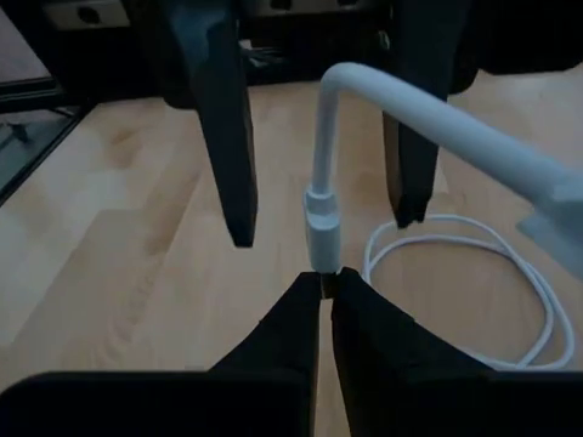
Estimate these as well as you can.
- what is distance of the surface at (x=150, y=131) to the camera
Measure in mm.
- Roughly 442 millimeters from the viewpoint.
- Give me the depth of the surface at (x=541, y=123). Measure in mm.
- The surface at (x=541, y=123) sits about 345 millimeters away.
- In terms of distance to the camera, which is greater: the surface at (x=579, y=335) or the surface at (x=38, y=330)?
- My answer is the surface at (x=38, y=330).
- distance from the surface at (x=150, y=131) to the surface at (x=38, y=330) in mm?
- Around 252 millimeters.
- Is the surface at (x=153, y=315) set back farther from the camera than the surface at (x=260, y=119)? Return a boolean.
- false
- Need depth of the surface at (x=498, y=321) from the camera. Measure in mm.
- It's roughly 218 millimeters from the lens.
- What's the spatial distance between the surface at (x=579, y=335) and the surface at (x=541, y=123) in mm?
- Roughly 212 millimeters.
